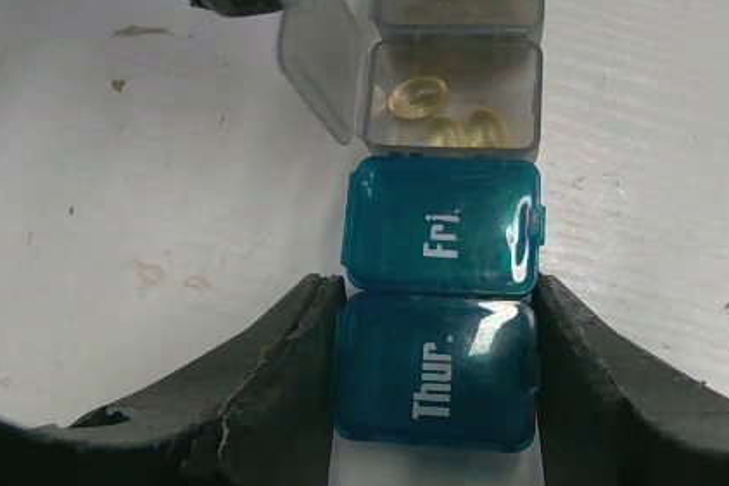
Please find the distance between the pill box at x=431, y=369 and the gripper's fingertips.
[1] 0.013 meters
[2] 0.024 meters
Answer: [2]
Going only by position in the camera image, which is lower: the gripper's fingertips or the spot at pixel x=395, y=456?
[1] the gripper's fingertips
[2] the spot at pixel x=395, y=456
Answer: [2]
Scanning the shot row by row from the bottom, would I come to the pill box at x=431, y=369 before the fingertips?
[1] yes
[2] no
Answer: [1]
